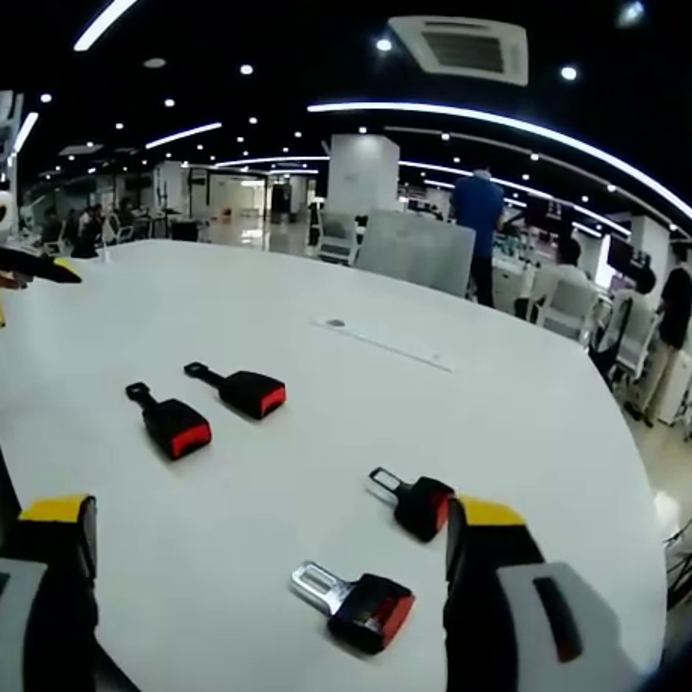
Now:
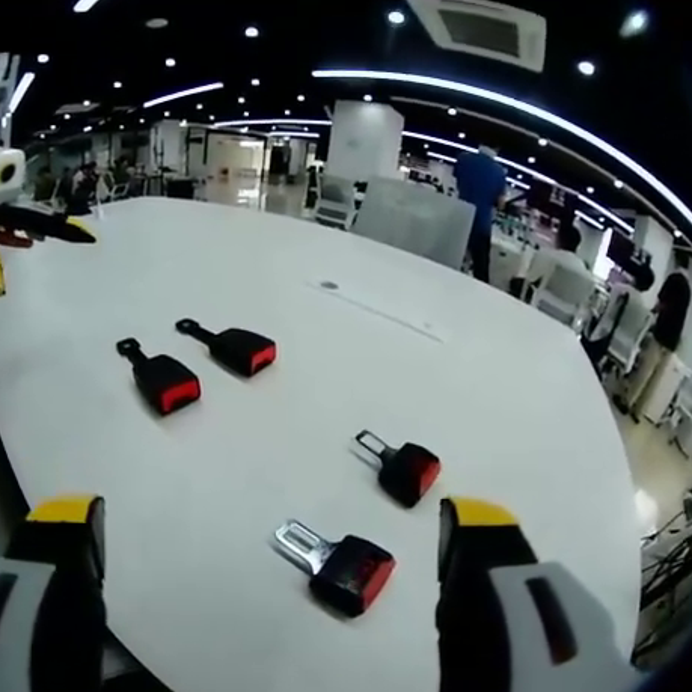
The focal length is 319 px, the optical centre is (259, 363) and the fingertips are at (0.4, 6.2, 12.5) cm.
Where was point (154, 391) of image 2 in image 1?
[164, 435]
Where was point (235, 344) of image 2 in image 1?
[245, 387]
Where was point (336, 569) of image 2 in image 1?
[355, 607]
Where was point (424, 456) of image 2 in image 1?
[439, 489]
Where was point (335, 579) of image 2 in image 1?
[353, 617]
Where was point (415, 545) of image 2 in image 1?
[431, 577]
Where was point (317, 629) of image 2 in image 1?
[336, 668]
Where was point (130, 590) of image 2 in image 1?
[143, 633]
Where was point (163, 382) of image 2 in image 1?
[173, 426]
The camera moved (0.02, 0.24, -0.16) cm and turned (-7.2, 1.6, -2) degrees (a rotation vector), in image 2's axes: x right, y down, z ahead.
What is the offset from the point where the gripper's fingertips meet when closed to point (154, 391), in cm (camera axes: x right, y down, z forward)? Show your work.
Match in image 1: (164, 435)
Lens distortion: small
Without the rotation = (164, 435) rotated by (7.2, -1.6, 2) degrees = (154, 391)
Shift in x = 154 - 154 = 0 px, too small to triangulate
Estimated depth ≈ 29.1 cm
Right of the camera ≈ -10.0 cm
Down from the camera ≈ 2.7 cm
From the fingertips = (right, down, depth) - fingertips = (-10.0, 2.7, 29.1) - (0.4, 6.2, 12.5) = (-10.4, -3.5, 16.6) cm
Between the fingers? no
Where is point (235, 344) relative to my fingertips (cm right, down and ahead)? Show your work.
Match in image 1: (245, 387)
Lens distortion: small
Without the rotation = (245, 387) rotated by (7.2, -1.6, 2) degrees = (236, 346)
Shift in y = 346 - 344 = 2 px, too small to triangulate
Estimated depth ≈ 36.1 cm
Right of the camera = (x - centre x) × depth / focal length = (235 - 259) × 36.1 / 319 = -2.7 cm
Down from the camera = (y - centre y) × depth / focal length = (344 - 363) × 36.1 / 319 = -2.2 cm
From the fingertips = (right, down, depth) - fingertips = (-2.7, -2.2, 36.1) - (0.4, 6.2, 12.5) = (-3.1, -8.4, 23.6) cm
Between the fingers? no
